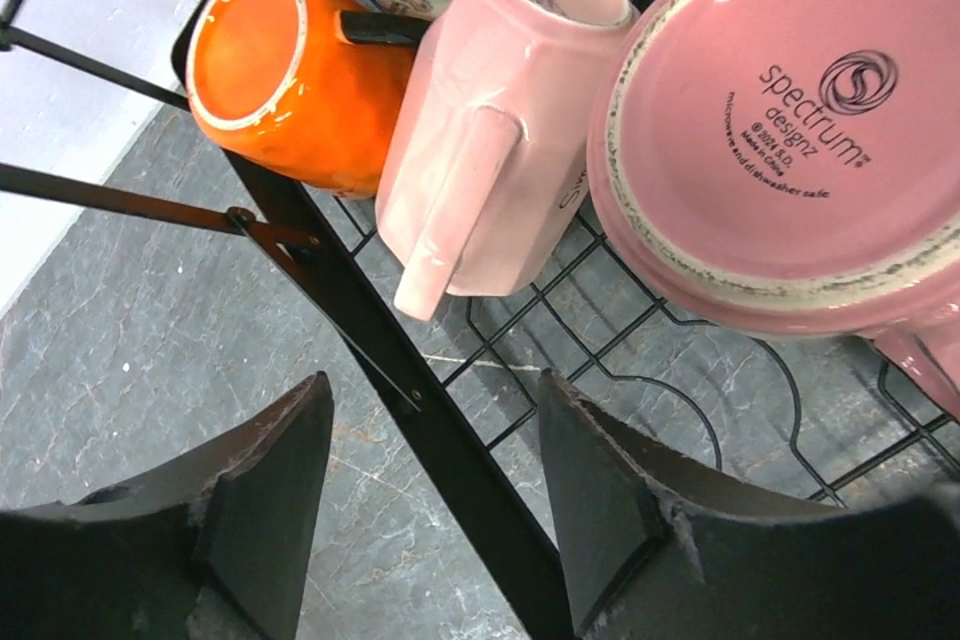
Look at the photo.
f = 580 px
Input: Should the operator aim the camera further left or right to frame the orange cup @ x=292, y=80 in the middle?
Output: left
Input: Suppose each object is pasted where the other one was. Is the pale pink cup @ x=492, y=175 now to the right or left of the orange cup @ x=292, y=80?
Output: left
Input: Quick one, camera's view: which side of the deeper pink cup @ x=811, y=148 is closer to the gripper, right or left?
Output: left
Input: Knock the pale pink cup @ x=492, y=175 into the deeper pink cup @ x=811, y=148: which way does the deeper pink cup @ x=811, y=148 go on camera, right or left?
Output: right
